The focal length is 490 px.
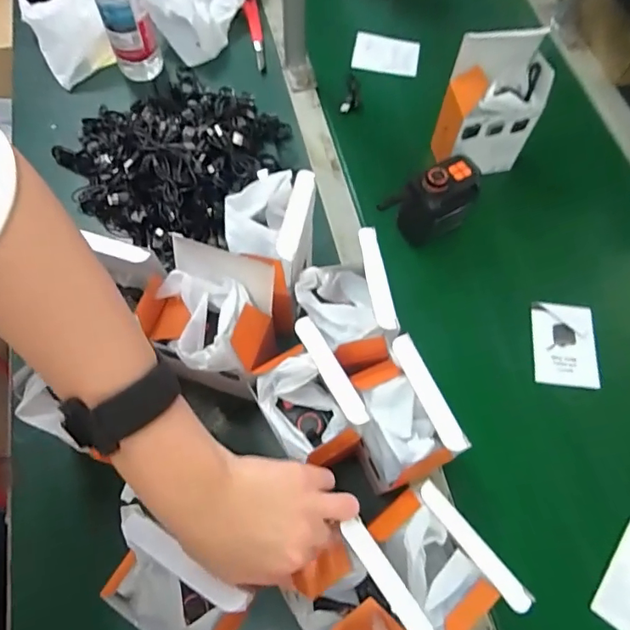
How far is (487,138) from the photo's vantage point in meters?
0.62

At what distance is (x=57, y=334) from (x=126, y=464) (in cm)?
7.5

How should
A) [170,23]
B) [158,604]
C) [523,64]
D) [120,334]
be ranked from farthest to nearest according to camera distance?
1. [170,23]
2. [523,64]
3. [158,604]
4. [120,334]

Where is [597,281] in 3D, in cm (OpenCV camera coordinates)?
(40.2, -4.8, 69.8)

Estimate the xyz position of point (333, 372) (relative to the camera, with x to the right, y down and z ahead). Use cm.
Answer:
(1.4, 4.4, 37.4)

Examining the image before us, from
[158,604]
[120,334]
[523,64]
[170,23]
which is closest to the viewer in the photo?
[120,334]

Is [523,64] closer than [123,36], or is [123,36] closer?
[523,64]

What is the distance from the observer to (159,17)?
735 mm

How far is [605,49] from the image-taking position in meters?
0.74

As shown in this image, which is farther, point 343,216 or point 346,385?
point 343,216

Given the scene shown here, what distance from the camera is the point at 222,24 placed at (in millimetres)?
731

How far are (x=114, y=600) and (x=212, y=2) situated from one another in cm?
81.3

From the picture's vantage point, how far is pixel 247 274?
431 mm

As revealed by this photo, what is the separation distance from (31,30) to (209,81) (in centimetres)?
26.5

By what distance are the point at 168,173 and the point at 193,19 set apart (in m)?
0.29

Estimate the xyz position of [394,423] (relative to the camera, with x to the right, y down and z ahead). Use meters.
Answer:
(0.064, 0.087, 0.394)

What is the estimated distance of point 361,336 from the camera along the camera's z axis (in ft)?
1.35

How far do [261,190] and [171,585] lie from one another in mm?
330

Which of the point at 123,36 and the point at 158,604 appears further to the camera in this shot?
the point at 123,36

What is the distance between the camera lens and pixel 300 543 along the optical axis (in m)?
0.30

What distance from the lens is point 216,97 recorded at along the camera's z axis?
0.65 m

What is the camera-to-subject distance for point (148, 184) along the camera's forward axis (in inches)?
23.16

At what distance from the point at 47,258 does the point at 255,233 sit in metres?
0.24
